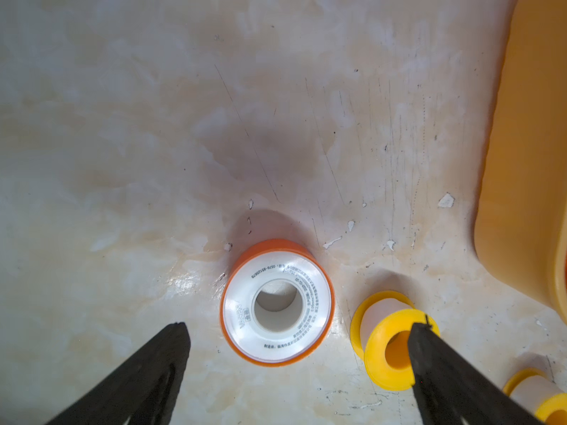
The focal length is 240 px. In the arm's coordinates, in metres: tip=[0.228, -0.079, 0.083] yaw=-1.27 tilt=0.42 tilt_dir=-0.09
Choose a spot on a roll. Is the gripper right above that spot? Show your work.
Roll: pixel (276, 309)
Going straight down, the gripper lands at: (278, 287)
Error right in the image ≈ 0.002 m
Error up in the image ≈ -0.025 m
Image right, in the arm's axes = (cos(yaw), sin(yaw)) = (cos(-1.27), sin(-1.27)) = (0.296, -0.955)
Image up, in the arm's axes = (-sin(yaw), cos(yaw)) = (0.955, 0.296)
Move = error right × image right + error up × image up = 0.002 × (0.296, -0.955) + (-0.025) × (0.955, 0.296) = (-0.023, -0.009) m
Goal = tip + move = (0.228, -0.079) + (-0.023, -0.009) = (0.205, -0.088) m
Length of the move = √((-0.023)² + (-0.009)²) = 0.025 m
Lined up (within 0.02 m)? 0.025 ≥ 0.02, so no
